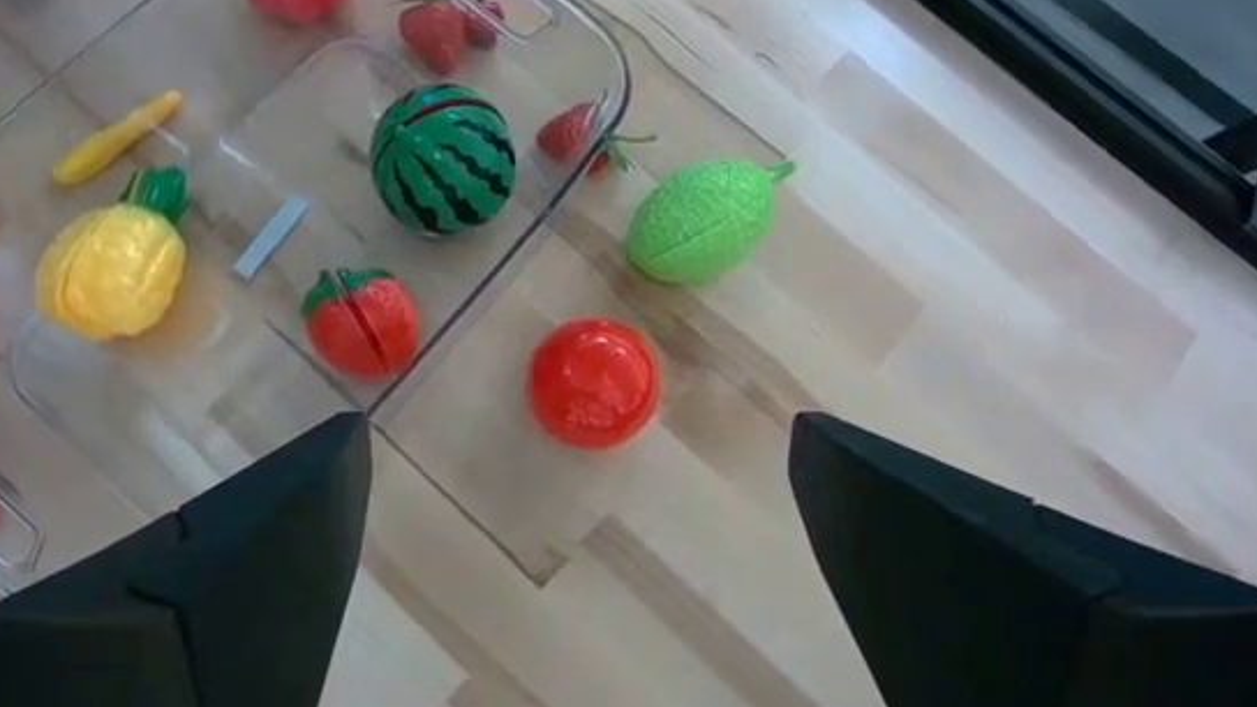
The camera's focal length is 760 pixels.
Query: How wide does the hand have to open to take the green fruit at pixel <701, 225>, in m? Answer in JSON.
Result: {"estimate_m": 0.065}
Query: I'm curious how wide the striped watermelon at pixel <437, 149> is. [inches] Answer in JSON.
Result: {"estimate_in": 2.3}
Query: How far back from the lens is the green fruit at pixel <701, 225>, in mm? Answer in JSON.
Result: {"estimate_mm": 314}
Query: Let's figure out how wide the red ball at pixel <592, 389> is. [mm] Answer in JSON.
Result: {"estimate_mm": 53}
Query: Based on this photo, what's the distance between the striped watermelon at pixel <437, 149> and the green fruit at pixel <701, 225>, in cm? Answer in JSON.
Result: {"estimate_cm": 11.2}
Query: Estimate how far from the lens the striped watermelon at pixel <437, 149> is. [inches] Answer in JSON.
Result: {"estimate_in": 11.8}
